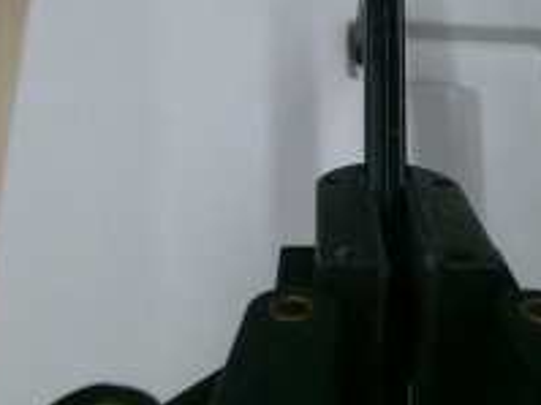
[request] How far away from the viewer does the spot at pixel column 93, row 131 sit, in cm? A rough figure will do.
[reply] 18 cm
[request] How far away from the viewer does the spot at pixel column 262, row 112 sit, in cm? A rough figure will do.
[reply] 18 cm
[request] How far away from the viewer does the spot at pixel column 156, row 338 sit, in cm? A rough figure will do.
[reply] 17 cm
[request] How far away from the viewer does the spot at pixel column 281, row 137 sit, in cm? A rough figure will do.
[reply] 17 cm
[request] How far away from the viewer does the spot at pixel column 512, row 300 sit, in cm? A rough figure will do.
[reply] 7 cm
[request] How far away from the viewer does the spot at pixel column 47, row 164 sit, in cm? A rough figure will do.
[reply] 17 cm
